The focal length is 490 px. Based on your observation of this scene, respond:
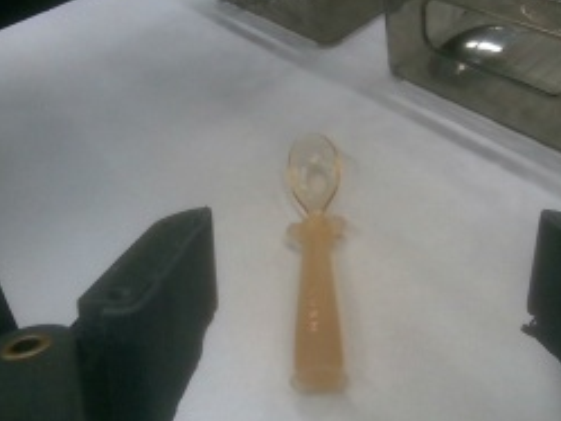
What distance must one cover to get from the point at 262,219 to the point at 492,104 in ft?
0.44

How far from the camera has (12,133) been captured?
1.153 ft

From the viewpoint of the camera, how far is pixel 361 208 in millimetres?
238

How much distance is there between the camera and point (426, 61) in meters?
0.27

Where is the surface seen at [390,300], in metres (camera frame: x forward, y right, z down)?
(0.201, 0.046, 0.038)

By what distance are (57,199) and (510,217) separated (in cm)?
24.6

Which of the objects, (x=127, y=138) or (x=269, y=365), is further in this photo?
(x=127, y=138)

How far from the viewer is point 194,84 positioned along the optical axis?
1.129ft

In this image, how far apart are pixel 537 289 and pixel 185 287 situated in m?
0.07

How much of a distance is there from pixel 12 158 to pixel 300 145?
193mm

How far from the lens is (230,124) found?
0.30 metres

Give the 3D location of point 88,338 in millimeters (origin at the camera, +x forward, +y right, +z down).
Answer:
(69, -26, 17)

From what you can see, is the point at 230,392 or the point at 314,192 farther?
the point at 314,192

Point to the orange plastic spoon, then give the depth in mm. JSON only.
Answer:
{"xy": [316, 273], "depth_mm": 206}

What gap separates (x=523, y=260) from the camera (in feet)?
0.65

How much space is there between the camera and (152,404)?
72 mm

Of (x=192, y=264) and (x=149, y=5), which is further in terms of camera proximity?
(x=149, y=5)

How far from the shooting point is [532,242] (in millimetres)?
203
